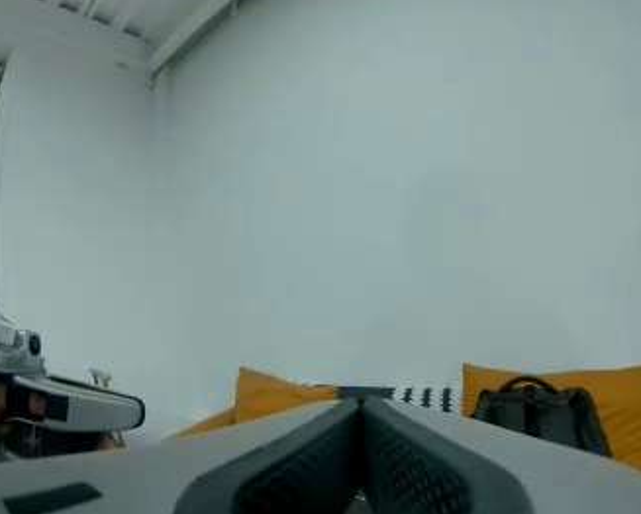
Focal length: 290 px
deeper object, pixel <449, 126> vs pixel <538, 130> = pixel <449, 126>
pixel <455, 338> observed depth = 86.0 centimetres
closer to camera (pixel <357, 314> vs pixel <175, 144>) = pixel <357, 314>
pixel <342, 99> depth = 107.4 centimetres
